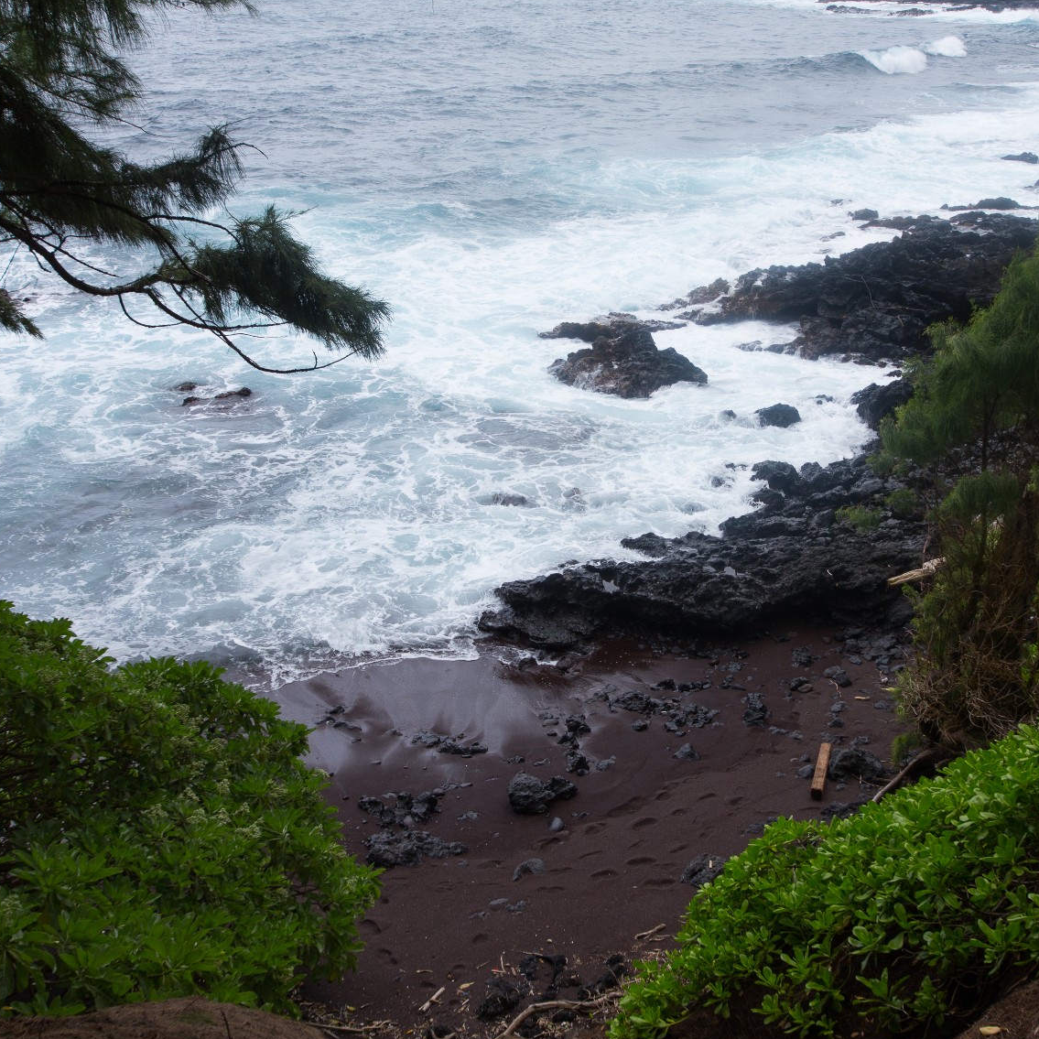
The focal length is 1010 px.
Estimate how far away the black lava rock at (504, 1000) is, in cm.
564.8
